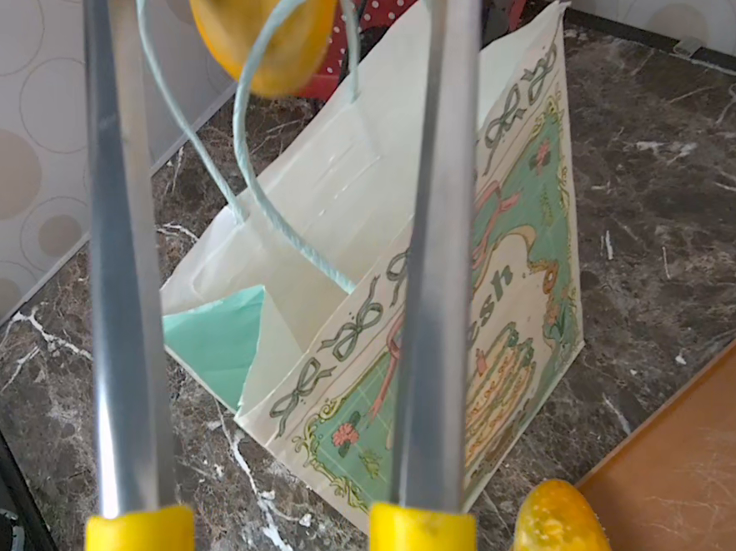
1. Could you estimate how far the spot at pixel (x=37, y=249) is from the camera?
68.6 centimetres.
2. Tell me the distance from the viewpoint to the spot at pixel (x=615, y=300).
47.3 centimetres.
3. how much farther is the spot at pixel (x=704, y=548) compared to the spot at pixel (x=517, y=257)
6.7 centimetres.
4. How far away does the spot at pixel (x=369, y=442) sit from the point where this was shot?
25.6 centimetres.
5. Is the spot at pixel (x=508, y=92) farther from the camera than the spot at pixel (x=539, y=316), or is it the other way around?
The spot at pixel (x=539, y=316).
